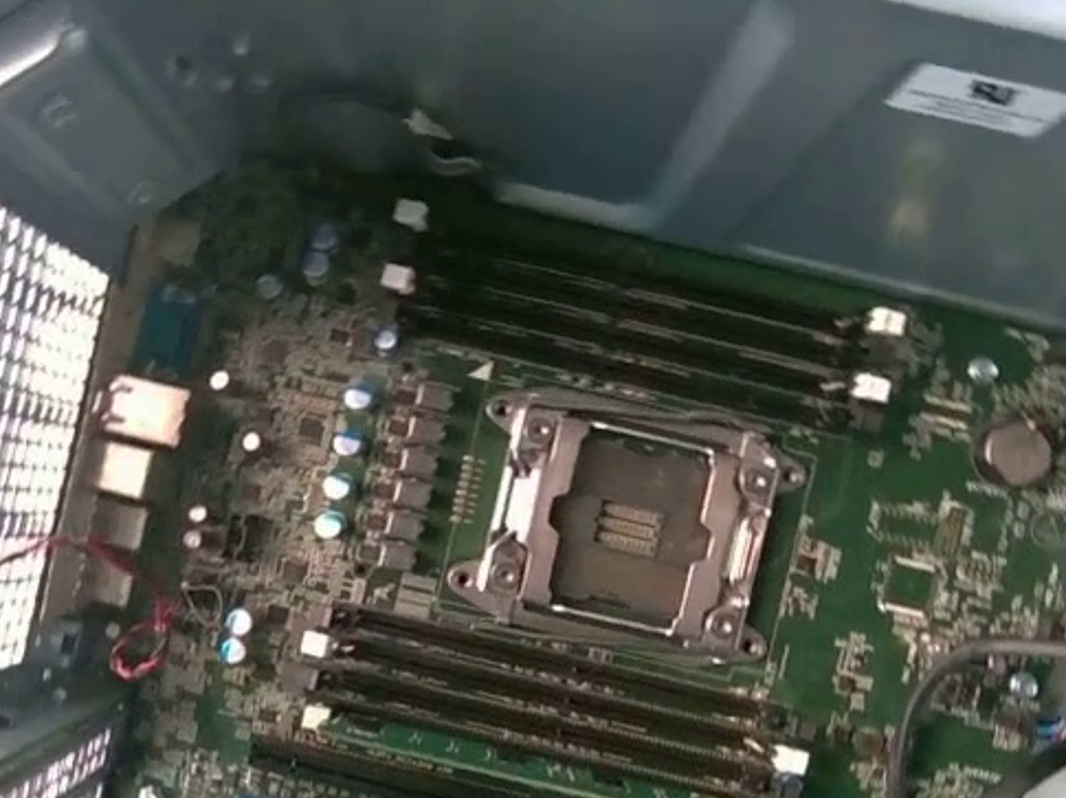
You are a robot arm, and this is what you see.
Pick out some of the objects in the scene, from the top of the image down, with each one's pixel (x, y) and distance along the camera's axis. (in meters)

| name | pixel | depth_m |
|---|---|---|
| black RAM slot | [484, 238] | 0.277 |
| black RAM slot | [462, 300] | 0.276 |
| black RAM slot | [673, 313] | 0.274 |
| black RAM slot | [493, 337] | 0.276 |
| black RAM slot | [735, 737] | 0.273 |
| black RAM slot | [638, 748] | 0.274 |

